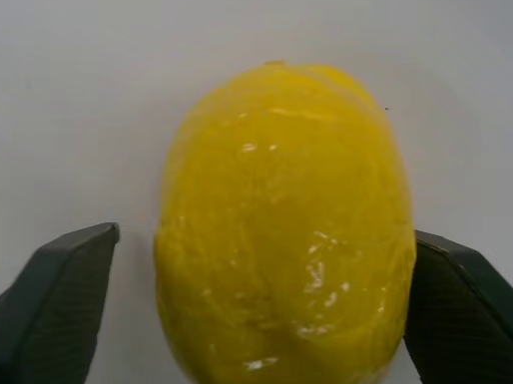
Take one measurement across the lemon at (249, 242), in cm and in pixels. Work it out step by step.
Physical size ≈ 4.8 cm
Edges: (158, 231), (413, 264)
Size in the image = √((413 − 158)² + (264 − 231)²) = 257 px
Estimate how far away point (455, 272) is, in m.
0.070
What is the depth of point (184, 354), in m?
0.072
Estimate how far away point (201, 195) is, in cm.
7.0
